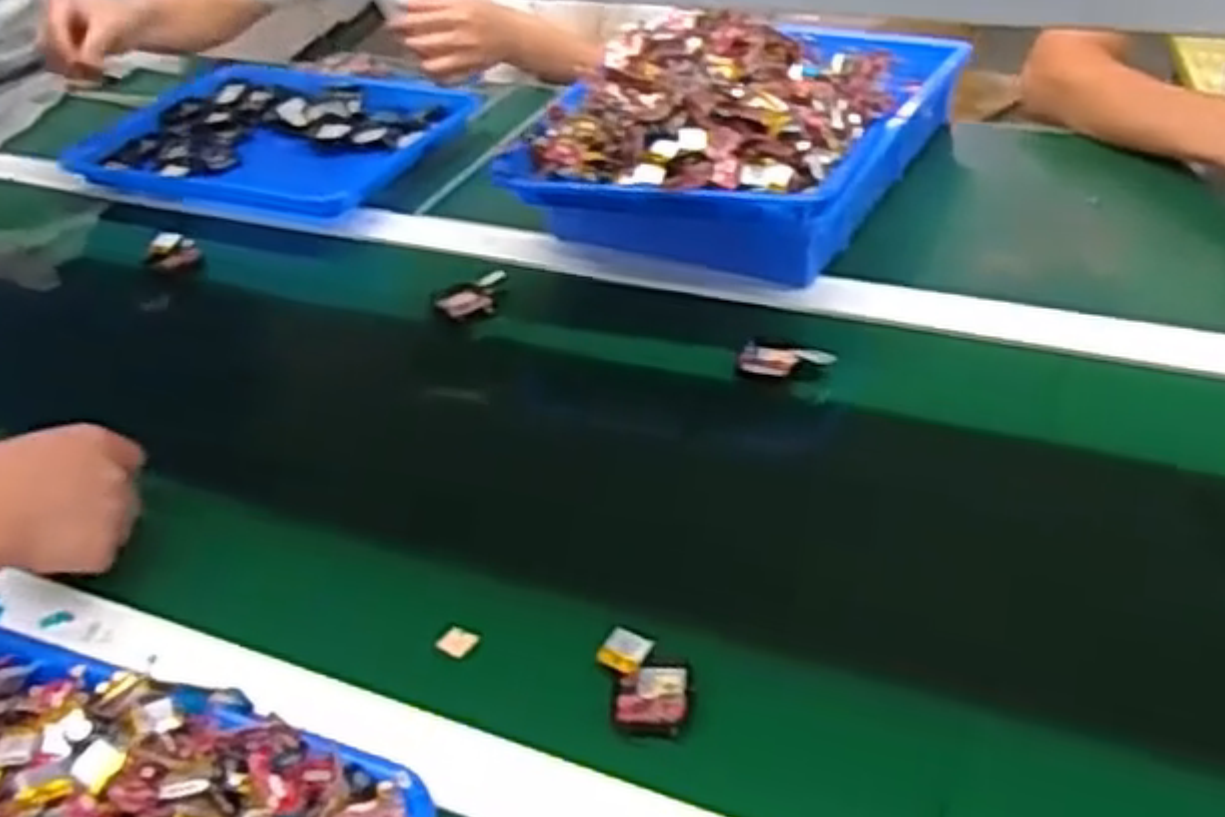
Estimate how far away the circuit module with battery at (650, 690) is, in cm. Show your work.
Opposite edges: (637, 632), (637, 738)
Physical size ~ 5.1 cm
Size in pixels = 738 - 632 = 106 px
Focal length ~ 1230 px
Depth = focal length * physical size / size in pixels = 1230 * 5.1 / 106 = 59.2 cm
